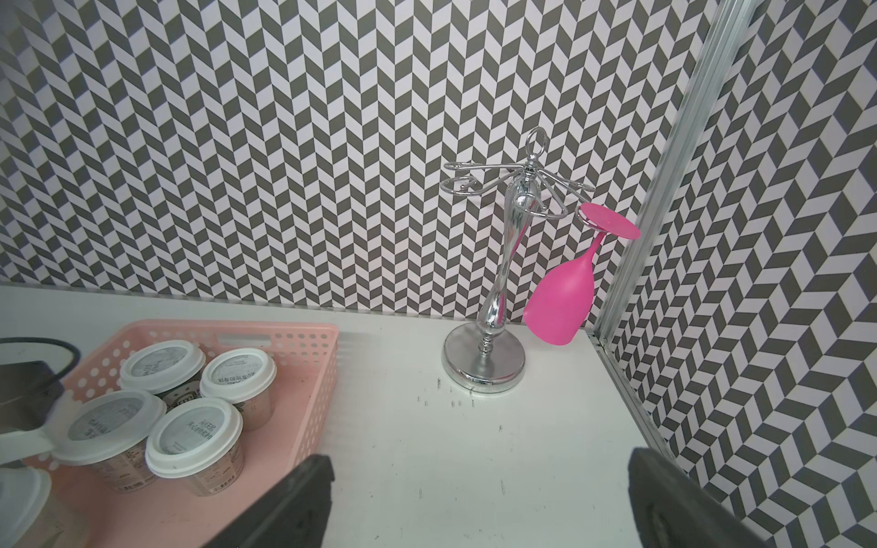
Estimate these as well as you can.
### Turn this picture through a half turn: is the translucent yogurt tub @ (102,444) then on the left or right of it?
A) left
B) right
B

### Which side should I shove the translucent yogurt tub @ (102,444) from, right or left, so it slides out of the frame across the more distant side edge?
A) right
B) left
B

